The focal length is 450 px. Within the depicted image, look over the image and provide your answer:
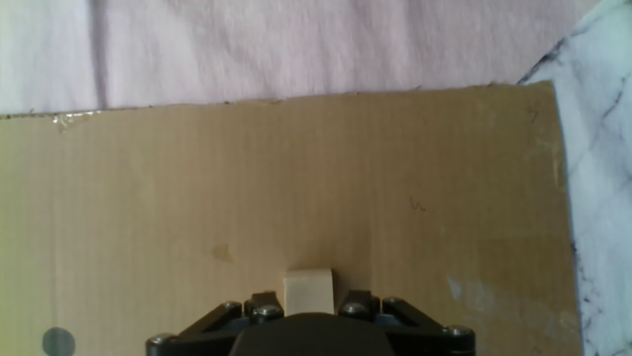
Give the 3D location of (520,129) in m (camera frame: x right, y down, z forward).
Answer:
(0.145, -0.034, 0.318)

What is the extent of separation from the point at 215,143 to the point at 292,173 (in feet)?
0.19

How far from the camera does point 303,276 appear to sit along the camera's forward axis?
0.28 meters

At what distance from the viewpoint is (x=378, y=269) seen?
308 mm

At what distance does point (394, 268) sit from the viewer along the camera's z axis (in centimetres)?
30.8

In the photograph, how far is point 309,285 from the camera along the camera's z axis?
0.28 m

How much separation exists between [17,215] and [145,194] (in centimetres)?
8.8

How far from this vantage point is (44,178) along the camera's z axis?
12.24 inches

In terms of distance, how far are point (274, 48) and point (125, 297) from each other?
0.661ft

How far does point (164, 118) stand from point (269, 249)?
117 millimetres

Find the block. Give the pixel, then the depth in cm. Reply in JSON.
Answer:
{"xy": [307, 291], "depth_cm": 28.1}

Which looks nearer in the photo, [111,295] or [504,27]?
[111,295]

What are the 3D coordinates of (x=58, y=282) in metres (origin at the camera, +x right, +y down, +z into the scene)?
(-0.174, 0.070, 0.306)

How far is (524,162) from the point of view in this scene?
0.32m

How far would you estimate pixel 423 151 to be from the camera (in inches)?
12.38

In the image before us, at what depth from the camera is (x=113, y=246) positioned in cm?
30.8
